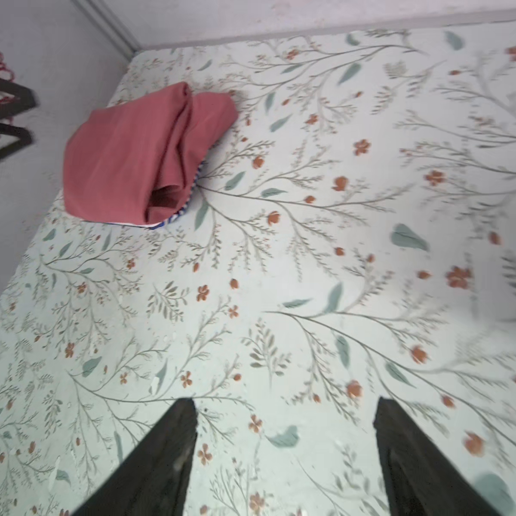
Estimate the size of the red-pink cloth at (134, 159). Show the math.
Actual span: about 17.9 cm
Edge pixels: (97, 221), (181, 82)
Span in the image = sqrt((181 - 97)^2 + (221 - 82)^2) = 162 px
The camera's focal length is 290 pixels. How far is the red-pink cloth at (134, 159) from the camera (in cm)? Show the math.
Depth = focal length * actual span / span in the image = 290 * 17.9 / 162 = 32.0 cm
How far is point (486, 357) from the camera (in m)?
0.19
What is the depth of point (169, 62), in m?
0.48
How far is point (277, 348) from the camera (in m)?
0.25
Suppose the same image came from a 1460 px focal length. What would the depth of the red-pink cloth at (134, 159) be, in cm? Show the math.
Depth = focal length * actual span / span in the image = 1460 * 17.9 / 162 = 161.3 cm
